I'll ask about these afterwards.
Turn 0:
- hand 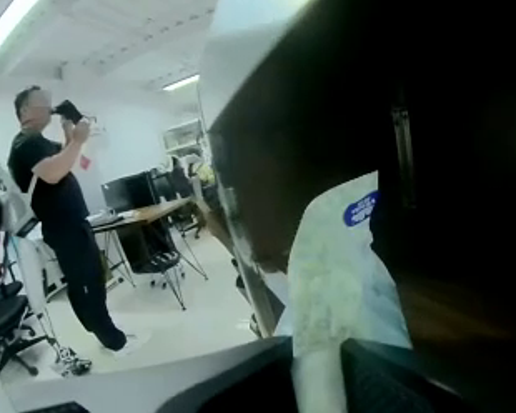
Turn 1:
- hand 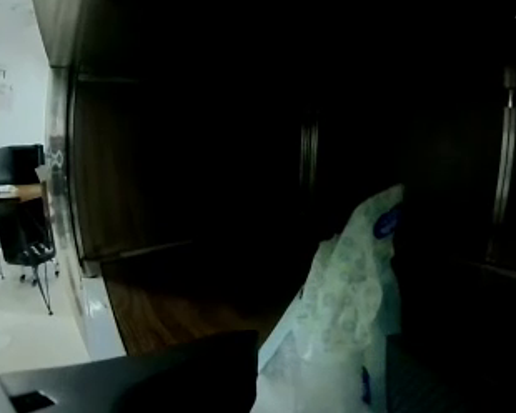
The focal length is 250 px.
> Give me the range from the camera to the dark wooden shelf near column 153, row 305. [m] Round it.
About 0.2 m.
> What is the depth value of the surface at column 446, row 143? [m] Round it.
About 0.3 m.
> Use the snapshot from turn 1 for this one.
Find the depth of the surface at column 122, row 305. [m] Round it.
About 0.2 m.
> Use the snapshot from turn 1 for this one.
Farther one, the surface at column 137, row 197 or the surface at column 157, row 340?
The surface at column 137, row 197.
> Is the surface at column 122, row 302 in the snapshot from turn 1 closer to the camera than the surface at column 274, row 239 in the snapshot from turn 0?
Yes.
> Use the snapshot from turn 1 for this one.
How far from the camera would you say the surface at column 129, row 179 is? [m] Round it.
About 0.3 m.
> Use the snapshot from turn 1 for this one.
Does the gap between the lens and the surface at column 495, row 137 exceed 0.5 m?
No.
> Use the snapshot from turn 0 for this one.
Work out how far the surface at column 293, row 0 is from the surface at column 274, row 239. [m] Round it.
About 0.4 m.
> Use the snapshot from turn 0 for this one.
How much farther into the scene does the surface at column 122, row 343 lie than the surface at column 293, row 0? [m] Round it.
About 1.4 m.
